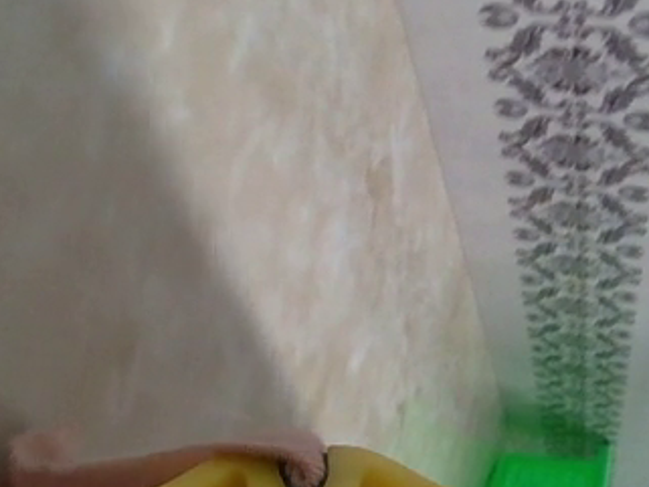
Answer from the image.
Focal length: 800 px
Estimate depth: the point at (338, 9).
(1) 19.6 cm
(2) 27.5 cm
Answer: (2)
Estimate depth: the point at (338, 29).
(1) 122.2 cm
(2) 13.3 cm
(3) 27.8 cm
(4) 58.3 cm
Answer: (3)
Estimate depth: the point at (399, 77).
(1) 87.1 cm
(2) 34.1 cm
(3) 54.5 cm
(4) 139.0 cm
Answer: (2)
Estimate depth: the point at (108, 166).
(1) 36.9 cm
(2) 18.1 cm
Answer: (2)
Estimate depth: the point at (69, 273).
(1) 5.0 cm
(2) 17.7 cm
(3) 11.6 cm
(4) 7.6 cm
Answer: (2)
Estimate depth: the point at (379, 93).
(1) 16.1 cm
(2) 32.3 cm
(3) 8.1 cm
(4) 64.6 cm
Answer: (2)
